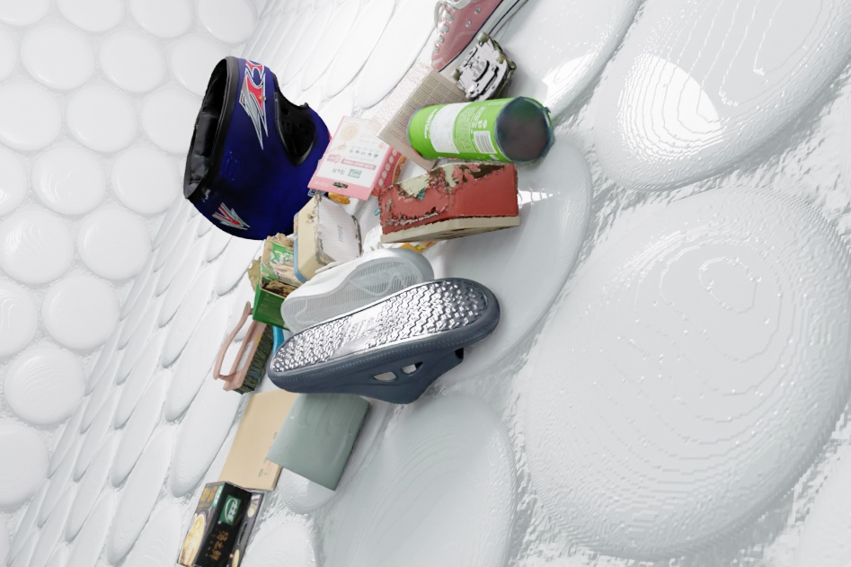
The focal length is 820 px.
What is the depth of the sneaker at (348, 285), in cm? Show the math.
Edge pixels: (281, 314), (426, 257)
True size across the view: about 18.8 cm
Apparent size = sqrt((426 - 281)^2 + (314 - 257)^2) = 156 px
Distance = focal length * true size / apparent size = 820 * 18.8 / 156 = 98.8 cm
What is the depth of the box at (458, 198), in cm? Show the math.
Edge pixels: (379, 205), (518, 196)
True size across the view: about 14.8 cm
Apparent size = sqrt((518 - 379)^2 + (205 - 196)^2) = 139 px
Distance = focal length * true size / apparent size = 820 * 14.8 / 139 = 87.3 cm
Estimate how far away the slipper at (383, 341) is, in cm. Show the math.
Edge pixels: (278, 388), (497, 300)
True size across the view: about 24.3 cm
Apparent size = sqrt((497 - 278)^2 + (388 - 300)^2) = 236 px
Distance = focal length * true size / apparent size = 820 * 24.3 / 236 = 84.4 cm
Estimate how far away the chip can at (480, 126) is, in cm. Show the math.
Edge pixels: (407, 130), (553, 130)
True size across the view: about 16.6 cm
Apparent size = 553 - 407 = 146 px
Distance = focal length * true size / apparent size = 820 * 16.6 / 146 = 93.2 cm
